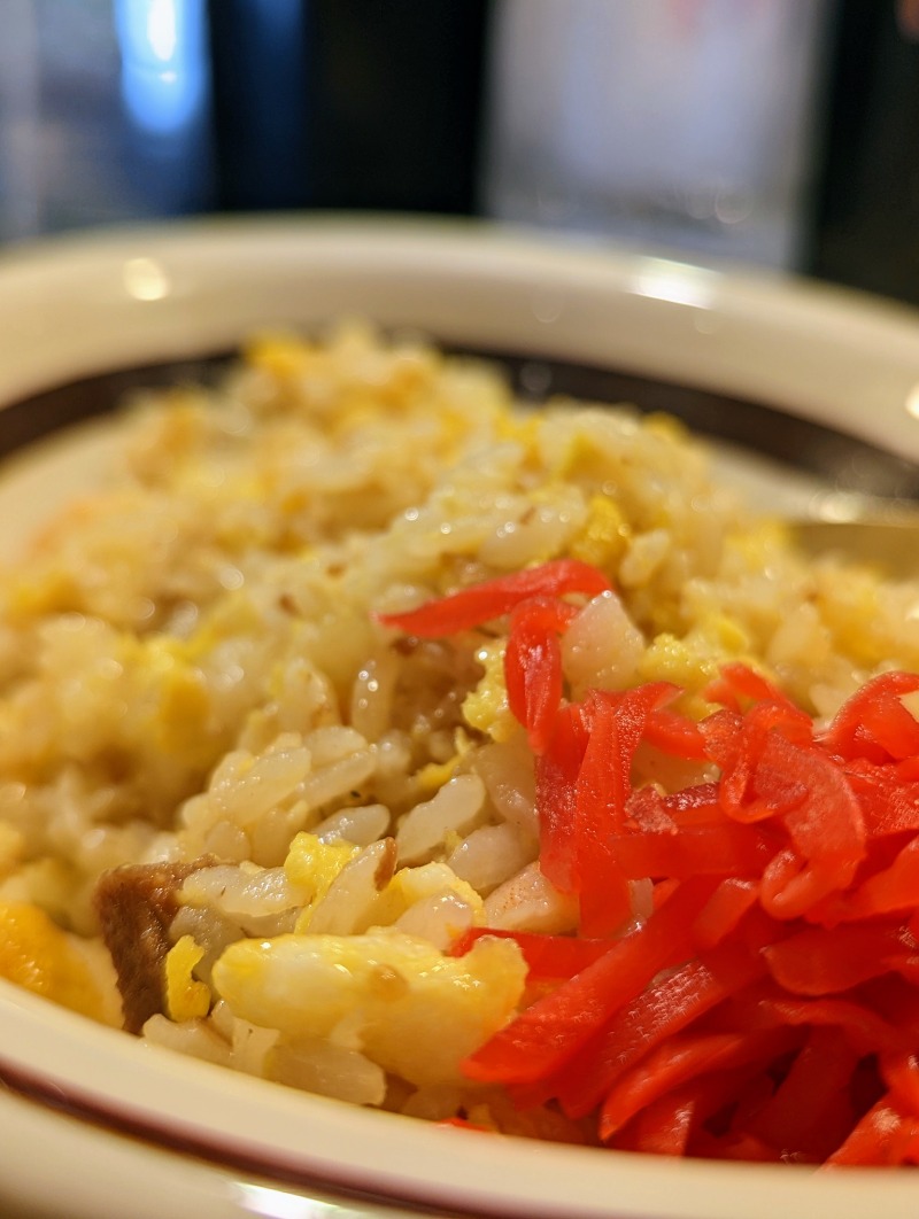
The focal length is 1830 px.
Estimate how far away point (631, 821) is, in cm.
13.7
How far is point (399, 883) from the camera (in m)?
0.142
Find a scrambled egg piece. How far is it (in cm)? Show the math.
Location: (377, 995)
Endpoints: (214, 978), (514, 1009)
Apparent size = √((514 - 214)² + (1009 - 978)²) = 302 px
Physical size ≈ 2.2 cm
Distance = focal length × physical size / apparent size = 1830 × 2.2 / 302 = 13.3 cm
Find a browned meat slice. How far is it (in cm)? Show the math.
Location: (140, 930)
Endpoints: (134, 1031), (144, 863)
Apparent size = √((144 - 134)² + (1031 - 863)²) = 168 px
Physical size ≈ 1.4 cm
Distance = focal length × physical size / apparent size = 1830 × 1.4 / 168 = 15.2 cm
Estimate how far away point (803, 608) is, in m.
0.179
